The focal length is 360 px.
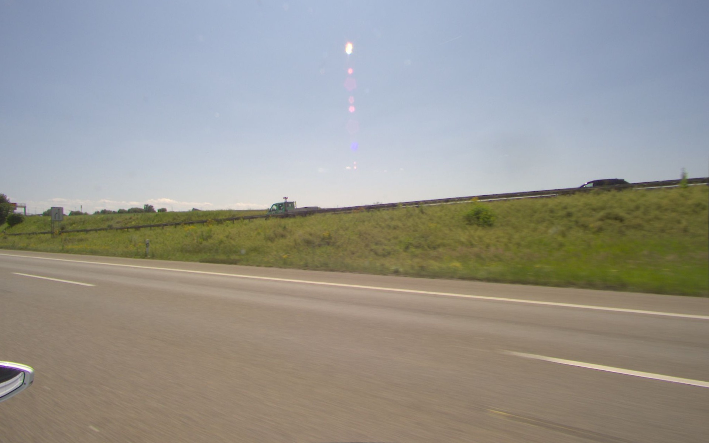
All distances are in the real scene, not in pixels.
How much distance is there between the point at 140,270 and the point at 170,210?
53.6 metres

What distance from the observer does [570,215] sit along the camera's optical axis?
63.0 feet

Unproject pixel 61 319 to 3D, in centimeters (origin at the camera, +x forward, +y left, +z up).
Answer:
(619, 501, -150)

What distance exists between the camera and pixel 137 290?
9.42 m

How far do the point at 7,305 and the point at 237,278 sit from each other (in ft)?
18.4

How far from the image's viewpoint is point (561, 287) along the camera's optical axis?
10.3 metres

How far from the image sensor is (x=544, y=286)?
10.6m

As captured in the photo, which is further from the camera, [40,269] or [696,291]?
[40,269]

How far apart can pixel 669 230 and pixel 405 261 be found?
11.8 m

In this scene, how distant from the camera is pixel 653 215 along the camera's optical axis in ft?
56.0

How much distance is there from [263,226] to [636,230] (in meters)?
24.6

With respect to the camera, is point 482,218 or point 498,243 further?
point 482,218

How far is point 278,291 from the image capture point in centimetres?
923

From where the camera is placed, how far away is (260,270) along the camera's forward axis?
48.1 ft

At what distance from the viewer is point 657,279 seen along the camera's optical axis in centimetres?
966

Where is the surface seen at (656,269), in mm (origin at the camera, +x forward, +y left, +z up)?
(10755, -8933, -1175)

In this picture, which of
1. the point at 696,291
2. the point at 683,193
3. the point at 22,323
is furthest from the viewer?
the point at 683,193

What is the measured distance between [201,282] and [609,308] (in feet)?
33.9

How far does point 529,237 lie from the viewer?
17784mm

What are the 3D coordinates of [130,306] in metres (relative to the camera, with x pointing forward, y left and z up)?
(7.29, 4.53, -1.52)

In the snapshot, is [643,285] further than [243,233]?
No

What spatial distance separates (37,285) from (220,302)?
647 cm

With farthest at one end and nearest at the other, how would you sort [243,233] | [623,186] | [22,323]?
[243,233] → [623,186] → [22,323]
